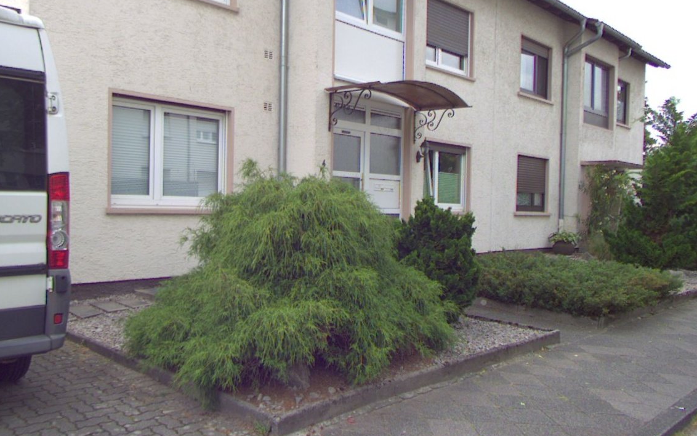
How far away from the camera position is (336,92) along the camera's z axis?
30.4 feet

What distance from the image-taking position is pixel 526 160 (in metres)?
15.6

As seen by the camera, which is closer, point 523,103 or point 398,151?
point 398,151

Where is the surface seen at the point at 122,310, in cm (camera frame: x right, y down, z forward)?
(-249, 98, 644)

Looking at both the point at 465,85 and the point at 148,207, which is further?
the point at 465,85

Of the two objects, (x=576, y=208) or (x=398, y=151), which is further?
(x=576, y=208)

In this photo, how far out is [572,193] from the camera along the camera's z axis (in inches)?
674

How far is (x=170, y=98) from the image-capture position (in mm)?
7686

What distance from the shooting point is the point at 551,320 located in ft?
26.5

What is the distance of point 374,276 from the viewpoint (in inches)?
195

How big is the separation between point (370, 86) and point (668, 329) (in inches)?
199

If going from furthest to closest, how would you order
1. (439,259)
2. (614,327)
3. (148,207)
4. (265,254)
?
(614,327)
(148,207)
(439,259)
(265,254)

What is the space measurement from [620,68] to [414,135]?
10.8 metres

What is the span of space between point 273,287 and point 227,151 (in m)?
4.46

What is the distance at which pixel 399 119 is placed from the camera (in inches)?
426

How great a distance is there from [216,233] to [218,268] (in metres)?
0.63

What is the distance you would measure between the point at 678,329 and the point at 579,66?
10.3 m

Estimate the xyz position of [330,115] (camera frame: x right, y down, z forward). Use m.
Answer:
(-0.28, -1.44, 8.99)

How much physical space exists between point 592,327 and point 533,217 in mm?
8209

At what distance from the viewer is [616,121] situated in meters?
18.8

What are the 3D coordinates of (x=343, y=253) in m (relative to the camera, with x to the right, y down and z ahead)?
(-0.05, 0.25, 4.59)

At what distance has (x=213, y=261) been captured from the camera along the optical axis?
4.07 m

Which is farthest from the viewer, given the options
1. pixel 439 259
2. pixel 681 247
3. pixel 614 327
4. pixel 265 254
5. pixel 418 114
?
pixel 681 247
